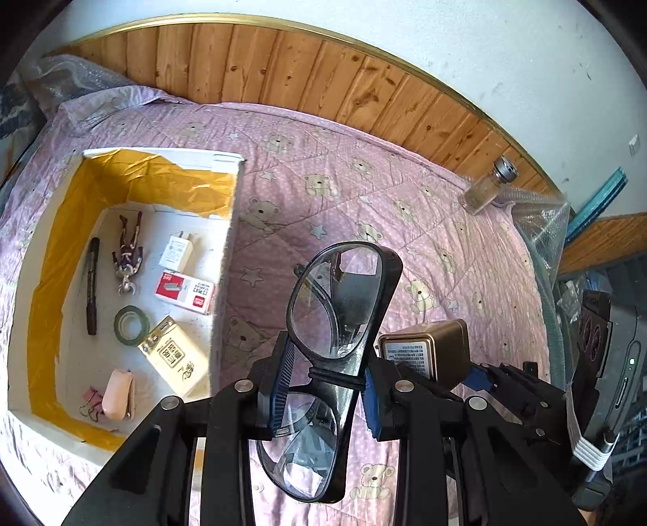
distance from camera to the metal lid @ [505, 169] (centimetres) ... 44.5
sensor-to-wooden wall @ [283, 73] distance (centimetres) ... 39.6
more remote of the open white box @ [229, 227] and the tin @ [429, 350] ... open white box
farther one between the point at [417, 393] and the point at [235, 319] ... point at [235, 319]
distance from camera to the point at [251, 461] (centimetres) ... 21.5
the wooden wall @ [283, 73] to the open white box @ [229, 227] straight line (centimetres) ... 43.8
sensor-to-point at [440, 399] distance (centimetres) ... 7.2
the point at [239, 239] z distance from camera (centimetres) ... 33.0
